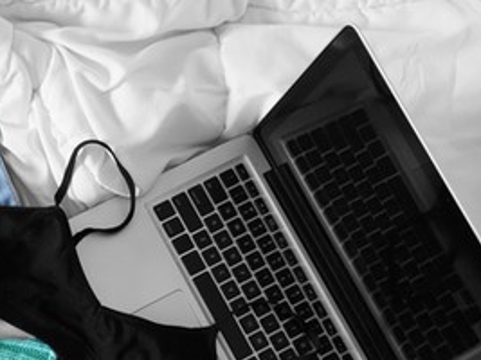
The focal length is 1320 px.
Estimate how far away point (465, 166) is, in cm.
126.5
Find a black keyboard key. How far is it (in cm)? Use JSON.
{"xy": [222, 315], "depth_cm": 121.5}
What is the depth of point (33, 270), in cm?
120.4
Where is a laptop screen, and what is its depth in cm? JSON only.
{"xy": [395, 236], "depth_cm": 111.5}
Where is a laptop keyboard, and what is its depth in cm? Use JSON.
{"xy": [265, 306], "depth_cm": 122.0}
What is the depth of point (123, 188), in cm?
121.4
